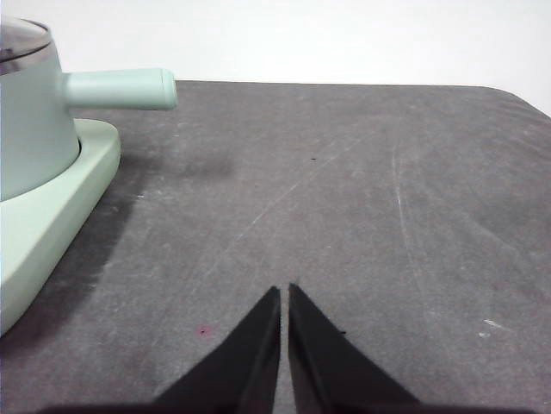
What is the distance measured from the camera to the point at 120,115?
1.775 ft

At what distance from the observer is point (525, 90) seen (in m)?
0.722

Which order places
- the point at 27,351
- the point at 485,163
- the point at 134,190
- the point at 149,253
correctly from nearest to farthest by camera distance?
the point at 27,351 → the point at 149,253 → the point at 134,190 → the point at 485,163

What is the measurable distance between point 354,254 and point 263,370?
9.47 inches

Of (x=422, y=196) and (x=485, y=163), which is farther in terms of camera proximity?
(x=485, y=163)

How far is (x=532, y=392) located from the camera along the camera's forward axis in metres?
0.224

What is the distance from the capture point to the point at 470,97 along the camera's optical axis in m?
0.663

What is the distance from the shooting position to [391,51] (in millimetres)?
678

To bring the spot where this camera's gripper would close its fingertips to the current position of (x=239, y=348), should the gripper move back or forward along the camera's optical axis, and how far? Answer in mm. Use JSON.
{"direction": "back", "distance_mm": 40}

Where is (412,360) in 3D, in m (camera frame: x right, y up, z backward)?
(0.080, -0.095, -0.238)

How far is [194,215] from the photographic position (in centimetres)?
35.3

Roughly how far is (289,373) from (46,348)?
0.480ft

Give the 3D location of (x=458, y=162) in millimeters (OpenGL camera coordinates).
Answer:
(208, 51, -461)

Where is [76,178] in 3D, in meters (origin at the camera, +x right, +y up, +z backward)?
(-0.155, 0.021, -0.293)

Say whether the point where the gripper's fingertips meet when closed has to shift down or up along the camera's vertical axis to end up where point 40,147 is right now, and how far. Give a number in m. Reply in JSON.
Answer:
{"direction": "up", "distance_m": 0.070}

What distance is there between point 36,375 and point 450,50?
0.730 metres

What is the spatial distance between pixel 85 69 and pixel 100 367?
1.978 ft

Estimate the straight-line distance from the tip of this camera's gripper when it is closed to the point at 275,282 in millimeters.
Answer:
167

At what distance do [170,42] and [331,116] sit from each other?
31.0 cm

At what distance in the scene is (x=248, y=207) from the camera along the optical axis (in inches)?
14.47

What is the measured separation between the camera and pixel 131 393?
0.214 m

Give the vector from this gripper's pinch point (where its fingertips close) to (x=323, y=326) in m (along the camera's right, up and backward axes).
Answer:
(0.009, 0.001, 0.030)

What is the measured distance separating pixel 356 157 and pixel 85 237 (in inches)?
11.83

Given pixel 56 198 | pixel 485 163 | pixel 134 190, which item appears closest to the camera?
pixel 56 198

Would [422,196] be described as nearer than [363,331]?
No

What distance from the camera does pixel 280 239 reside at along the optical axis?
1.082 ft

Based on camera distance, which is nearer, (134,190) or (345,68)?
(134,190)
